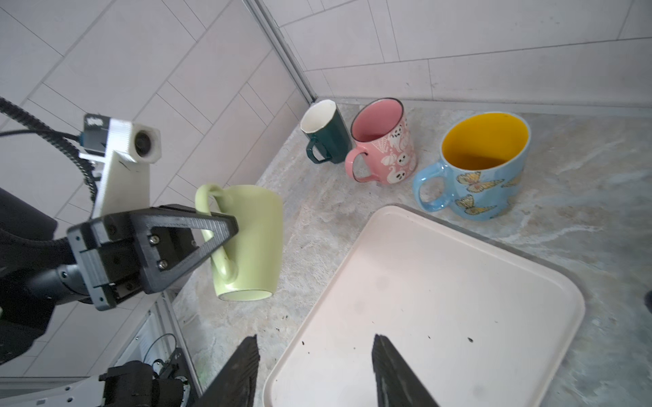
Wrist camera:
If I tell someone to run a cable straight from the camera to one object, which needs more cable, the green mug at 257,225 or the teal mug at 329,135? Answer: The teal mug.
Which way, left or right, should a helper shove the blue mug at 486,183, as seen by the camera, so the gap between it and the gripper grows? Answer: Right.
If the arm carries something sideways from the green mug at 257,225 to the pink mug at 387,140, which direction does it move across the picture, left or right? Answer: Right.
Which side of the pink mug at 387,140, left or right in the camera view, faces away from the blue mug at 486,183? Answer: Left.
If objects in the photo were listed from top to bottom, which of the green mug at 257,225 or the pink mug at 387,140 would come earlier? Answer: The pink mug.
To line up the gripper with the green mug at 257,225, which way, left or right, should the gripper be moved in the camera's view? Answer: Left.
